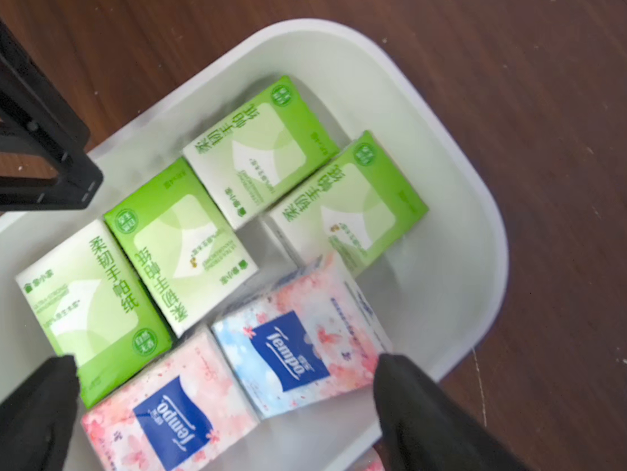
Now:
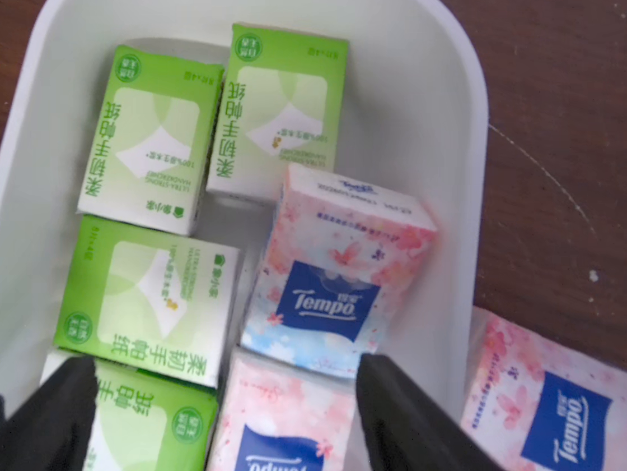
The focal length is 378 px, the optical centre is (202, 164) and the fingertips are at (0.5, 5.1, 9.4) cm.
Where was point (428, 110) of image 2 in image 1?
[444, 300]
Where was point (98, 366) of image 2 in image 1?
[119, 255]
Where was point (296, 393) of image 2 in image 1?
[224, 388]
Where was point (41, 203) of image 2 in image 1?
[167, 129]
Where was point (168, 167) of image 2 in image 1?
[257, 179]
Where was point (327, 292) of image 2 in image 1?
[295, 347]
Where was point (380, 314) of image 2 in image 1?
[315, 391]
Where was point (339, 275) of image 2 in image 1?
[312, 344]
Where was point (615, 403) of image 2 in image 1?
out of view
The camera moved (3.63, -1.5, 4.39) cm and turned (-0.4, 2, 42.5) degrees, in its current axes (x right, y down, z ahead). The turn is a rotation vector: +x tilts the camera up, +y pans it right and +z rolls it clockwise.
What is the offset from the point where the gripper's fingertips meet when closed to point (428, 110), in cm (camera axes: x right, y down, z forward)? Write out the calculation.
Match in image 1: (444, 300)
Lens distortion: small, but non-square pixels can throw off triangulation
Depth ≈ 15.3 cm
Right of the camera ≈ 9.2 cm
Down from the camera ≈ -2.0 cm
From the fingertips = (right, down, depth) - fingertips = (9.2, -2.0, 15.3) - (0.5, 5.1, 9.4) = (8.7, -7.1, 5.9) cm
Between the fingers? no
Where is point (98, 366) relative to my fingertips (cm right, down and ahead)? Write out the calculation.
Match in image 1: (119, 255)
Lens distortion: small
With the camera's turn undone = (119, 255) rotated by (0.4, -2, -42.5) degrees = (189, 290)
Parallax in x = 189 - 98 = 91 px
Pixels from centre = 189 - 202 = -13 px
Depth = (focal length * move right - pixels from centre * move ahead) / parallax = (378 * 3.63 - (-13) * 4.39) / 91 = (1372.14 - (-57.07)) / 91 = 1429.21 / 91 = 15.7 cm
Right of the camera ≈ -4.3 cm
Down from the camera ≈ 7.9 cm
From the fingertips = (right, down, depth) - fingertips = (-4.3, 7.9, 15.7) - (0.5, 5.1, 9.4) = (-4.8, 2.8, 6.3) cm
Between the fingers? no
